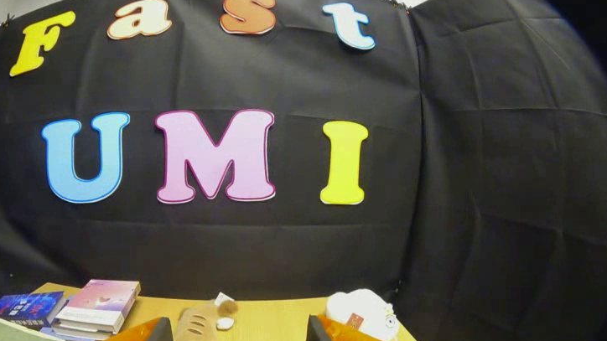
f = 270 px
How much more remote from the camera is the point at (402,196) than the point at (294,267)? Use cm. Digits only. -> 14
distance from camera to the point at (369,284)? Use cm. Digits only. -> 98
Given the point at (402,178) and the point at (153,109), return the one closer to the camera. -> point at (153,109)
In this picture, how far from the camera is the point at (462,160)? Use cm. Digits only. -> 89
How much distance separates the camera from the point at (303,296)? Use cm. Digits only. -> 89
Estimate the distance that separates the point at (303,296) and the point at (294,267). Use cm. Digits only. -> 14
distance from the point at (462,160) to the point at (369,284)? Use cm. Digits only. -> 64
